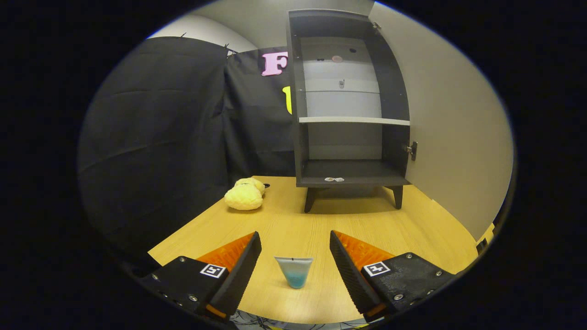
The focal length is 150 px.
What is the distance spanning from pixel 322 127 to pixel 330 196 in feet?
1.049

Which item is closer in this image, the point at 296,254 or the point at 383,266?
the point at 383,266

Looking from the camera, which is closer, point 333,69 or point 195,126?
point 333,69

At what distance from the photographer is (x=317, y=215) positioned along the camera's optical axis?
39.3 cm

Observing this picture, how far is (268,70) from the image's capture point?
33.89 inches

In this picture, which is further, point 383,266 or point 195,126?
point 195,126

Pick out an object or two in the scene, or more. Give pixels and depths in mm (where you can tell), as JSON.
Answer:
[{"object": "yellow plush toy", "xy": [245, 195]}, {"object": "small blue-tinted translucent cup", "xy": [294, 271]}, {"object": "light wooden table", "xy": [412, 229], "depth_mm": 263}, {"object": "open dark-grey wooden cabinet", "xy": [349, 99], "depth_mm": 558}]

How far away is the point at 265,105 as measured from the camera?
876 mm

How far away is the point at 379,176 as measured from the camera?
1.337 feet

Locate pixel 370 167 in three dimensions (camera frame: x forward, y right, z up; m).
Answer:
(0.497, 0.262, 0.015)

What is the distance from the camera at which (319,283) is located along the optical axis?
17.6 centimetres

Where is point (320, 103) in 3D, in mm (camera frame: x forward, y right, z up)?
(586, 101, 334)

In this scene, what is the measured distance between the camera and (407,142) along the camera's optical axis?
34.7cm

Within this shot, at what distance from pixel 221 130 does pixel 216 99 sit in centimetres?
27.1

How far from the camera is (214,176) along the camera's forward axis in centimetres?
85.1

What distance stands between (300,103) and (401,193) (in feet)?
1.403

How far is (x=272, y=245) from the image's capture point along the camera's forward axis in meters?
0.277

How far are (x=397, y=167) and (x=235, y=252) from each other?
521 mm
